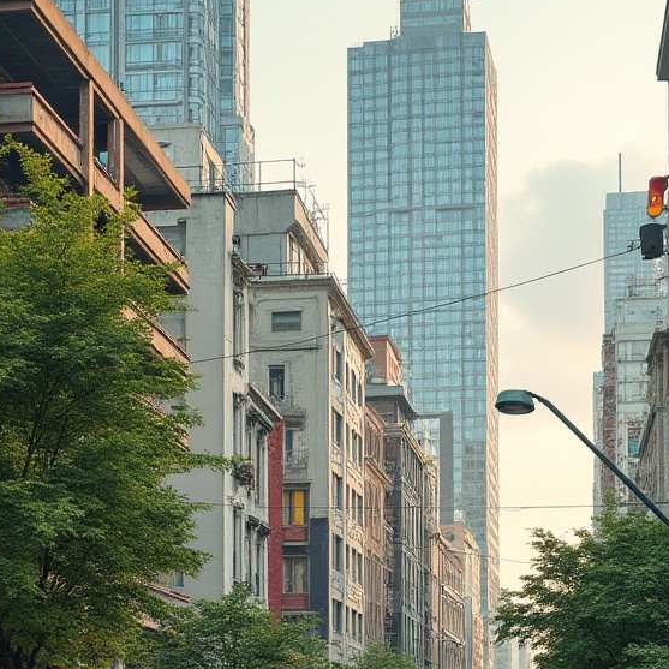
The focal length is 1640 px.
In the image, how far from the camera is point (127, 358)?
27886mm

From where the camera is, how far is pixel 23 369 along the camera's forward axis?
26883mm

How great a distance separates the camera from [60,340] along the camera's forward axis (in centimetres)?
2723

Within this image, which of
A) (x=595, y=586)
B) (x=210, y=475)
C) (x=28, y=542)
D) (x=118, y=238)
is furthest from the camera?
(x=210, y=475)

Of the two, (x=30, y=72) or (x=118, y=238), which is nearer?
(x=118, y=238)

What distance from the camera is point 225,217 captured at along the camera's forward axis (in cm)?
7471

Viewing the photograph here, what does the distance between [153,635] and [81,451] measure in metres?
10.2

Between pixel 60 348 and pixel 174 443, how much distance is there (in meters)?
3.95

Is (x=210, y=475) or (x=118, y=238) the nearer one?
(x=118, y=238)

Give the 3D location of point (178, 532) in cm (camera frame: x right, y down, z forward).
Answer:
(-280, 356, 2933)

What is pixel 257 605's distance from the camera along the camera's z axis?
176 ft

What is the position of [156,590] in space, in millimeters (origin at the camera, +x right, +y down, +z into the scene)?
(-5824, 8376, 53455)

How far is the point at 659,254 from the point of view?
2281 inches

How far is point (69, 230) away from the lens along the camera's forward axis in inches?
1135

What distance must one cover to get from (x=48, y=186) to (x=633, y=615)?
19942 millimetres

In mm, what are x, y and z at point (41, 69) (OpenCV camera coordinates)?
(-8978, -8115, 51084)

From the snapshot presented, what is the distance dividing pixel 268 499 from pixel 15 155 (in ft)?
113

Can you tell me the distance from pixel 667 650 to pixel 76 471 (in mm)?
17245

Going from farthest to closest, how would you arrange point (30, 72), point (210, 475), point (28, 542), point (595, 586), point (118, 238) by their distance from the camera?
1. point (210, 475)
2. point (30, 72)
3. point (595, 586)
4. point (118, 238)
5. point (28, 542)

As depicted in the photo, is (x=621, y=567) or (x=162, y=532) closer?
(x=162, y=532)

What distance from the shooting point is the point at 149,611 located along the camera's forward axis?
29.9 metres

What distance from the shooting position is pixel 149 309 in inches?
1182

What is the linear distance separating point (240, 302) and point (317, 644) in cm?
2465
